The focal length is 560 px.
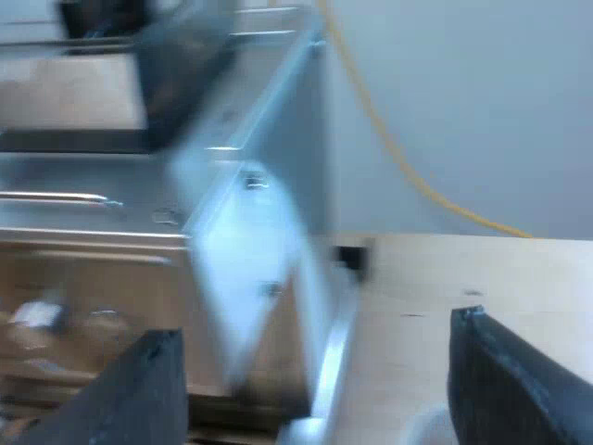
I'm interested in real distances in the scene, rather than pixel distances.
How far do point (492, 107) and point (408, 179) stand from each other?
0.229 meters

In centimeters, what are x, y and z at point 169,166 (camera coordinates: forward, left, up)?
(25.9, 6.2, 3.0)

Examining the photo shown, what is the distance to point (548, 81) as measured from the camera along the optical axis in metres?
1.061

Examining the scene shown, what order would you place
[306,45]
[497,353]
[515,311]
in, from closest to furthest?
[497,353], [306,45], [515,311]

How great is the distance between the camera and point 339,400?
52.9 cm

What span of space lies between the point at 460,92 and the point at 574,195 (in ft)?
1.099

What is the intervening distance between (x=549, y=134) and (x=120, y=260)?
1065mm

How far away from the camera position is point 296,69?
1.103ft

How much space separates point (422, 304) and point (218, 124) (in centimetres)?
39.9

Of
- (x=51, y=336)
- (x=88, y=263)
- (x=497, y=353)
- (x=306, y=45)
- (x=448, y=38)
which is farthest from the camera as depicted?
(x=448, y=38)

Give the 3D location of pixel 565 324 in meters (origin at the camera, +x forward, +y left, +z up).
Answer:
(0.575, -0.262, -0.092)

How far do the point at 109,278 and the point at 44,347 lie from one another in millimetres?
79

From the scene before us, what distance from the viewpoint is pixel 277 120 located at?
304 millimetres

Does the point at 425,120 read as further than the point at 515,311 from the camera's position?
Yes

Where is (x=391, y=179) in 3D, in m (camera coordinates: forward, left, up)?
(1.244, -0.190, 0.117)

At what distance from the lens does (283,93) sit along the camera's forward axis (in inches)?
12.34

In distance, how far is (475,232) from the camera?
129.4 centimetres

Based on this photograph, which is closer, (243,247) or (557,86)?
(243,247)

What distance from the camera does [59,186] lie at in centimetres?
25.6

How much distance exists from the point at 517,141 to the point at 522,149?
2.2 centimetres

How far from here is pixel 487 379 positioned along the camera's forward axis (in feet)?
0.320

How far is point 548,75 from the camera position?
1055 millimetres

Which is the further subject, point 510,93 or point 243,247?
point 510,93
